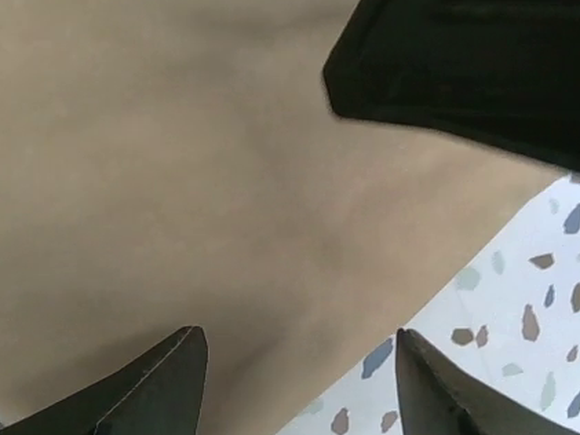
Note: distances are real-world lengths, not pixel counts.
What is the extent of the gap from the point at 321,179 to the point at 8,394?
0.11 metres

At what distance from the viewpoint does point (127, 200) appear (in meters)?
0.16

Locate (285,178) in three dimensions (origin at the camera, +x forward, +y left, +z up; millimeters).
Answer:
(182, 1, 13)

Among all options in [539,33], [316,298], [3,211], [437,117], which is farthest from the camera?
[316,298]

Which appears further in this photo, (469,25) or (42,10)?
(42,10)

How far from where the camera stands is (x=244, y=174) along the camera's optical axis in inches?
6.96

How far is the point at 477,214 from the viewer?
0.22 m

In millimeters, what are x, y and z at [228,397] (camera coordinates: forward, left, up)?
(169, 20, -57)

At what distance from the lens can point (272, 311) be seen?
0.18 meters

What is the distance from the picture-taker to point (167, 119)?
0.17 meters

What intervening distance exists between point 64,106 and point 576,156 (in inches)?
5.23

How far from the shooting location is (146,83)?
165mm

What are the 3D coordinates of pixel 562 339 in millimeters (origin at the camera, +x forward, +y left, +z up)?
(269, -144, -64)

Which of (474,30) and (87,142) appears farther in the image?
(87,142)

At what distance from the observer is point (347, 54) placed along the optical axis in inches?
4.29

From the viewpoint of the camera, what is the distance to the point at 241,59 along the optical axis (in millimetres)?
176

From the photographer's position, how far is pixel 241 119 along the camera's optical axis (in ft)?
0.58

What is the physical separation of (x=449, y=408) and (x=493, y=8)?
0.07 meters

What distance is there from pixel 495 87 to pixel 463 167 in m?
0.12

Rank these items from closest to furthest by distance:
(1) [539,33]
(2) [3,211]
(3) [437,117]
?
(1) [539,33], (3) [437,117], (2) [3,211]

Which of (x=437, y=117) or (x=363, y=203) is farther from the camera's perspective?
(x=363, y=203)

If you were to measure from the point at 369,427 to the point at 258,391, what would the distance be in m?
0.07

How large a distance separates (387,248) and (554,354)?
13.7cm
